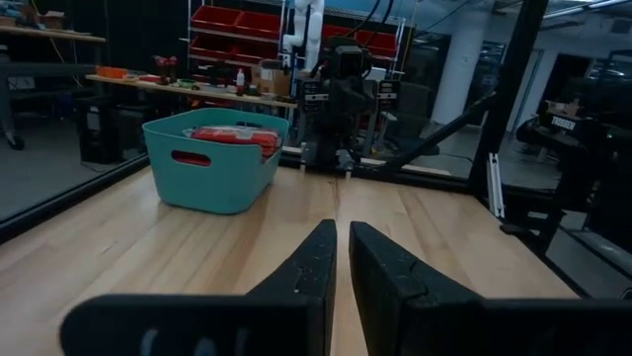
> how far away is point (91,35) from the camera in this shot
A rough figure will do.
3.7 metres
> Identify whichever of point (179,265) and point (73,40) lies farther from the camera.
point (73,40)
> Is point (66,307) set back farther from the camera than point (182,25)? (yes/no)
no
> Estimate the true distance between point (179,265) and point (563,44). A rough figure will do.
6.1 metres
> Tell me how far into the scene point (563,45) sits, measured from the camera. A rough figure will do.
4.7 metres
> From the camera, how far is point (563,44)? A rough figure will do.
4.7 metres
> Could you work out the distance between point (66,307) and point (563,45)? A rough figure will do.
6.2 metres
